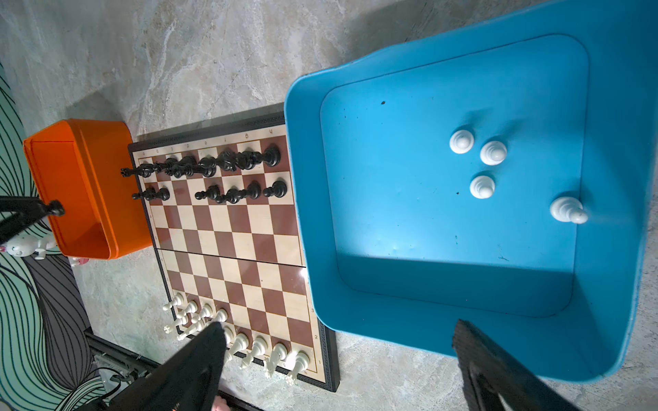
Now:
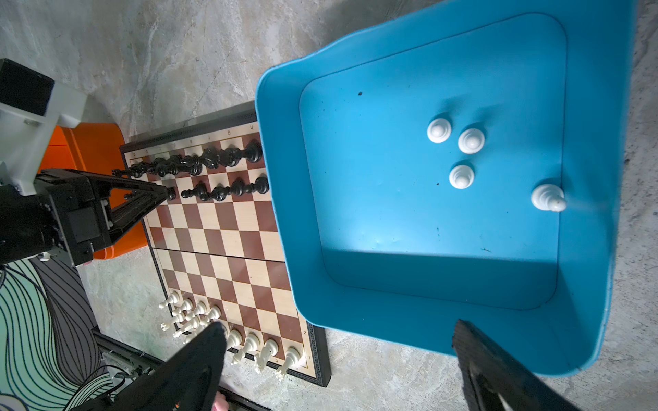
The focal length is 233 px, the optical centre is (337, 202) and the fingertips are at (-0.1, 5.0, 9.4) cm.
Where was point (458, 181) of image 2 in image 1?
[482, 191]
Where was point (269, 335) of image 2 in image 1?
[278, 339]
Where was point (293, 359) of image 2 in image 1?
[303, 363]
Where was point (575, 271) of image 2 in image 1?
[594, 281]
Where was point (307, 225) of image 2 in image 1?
[325, 229]
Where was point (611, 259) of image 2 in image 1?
[638, 270]
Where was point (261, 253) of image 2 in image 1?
[274, 256]
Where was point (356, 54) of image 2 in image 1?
[386, 66]
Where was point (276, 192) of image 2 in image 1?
[299, 195]
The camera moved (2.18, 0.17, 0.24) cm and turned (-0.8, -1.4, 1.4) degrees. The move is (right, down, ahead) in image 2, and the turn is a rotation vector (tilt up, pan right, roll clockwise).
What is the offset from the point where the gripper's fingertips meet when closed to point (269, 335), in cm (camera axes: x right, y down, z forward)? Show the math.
Match in image 1: (278, 339)
Lens distortion: small
Without the rotation = (278, 339) rotated by (0.8, 1.4, -1.4) degrees = (288, 335)
Shift in x = 288 - 269 = 19 px
Pixels from centre = 288 - 337 = -49 px
Depth = (focal length · move right - pixels from centre · move ahead) / shift = (233 · 2.18 - (-49) · 0.24) / 19 = (507.94 - (-11.76)) / 19 = 519.7 / 19 = 27.4 cm
Right of the camera ≈ -8.1 cm
Down from the camera ≈ 14.8 cm
From the fingertips = (right, down, depth) - fingertips = (-8.1, 14.8, 27.4) - (-0.1, 5.0, 9.4) = (-8.0, 9.8, 18.0) cm
Would the fingertips close on that exact spot? no
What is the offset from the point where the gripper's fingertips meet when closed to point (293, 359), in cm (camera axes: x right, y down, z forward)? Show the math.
Match in image 1: (303, 363)
Lens distortion: small
Without the rotation = (303, 363) rotated by (0.8, 1.4, -1.4) degrees = (313, 358)
Shift in x = 313 - 293 = 20 px
Pixels from centre = 313 - 337 = -24 px
Depth = (focal length · move right - pixels from centre · move ahead) / shift = (233 · 2.18 - (-24) · 0.24) / 20 = (507.94 - (-5.76)) / 20 = 513.7 / 20 = 25.7 cm
Right of the camera ≈ -5.0 cm
Down from the camera ≈ 16.3 cm
From the fingertips = (right, down, depth) - fingertips = (-5.0, 16.3, 25.7) - (-0.1, 5.0, 9.4) = (-4.9, 11.3, 16.3) cm
Would the fingertips close on that exact spot? no
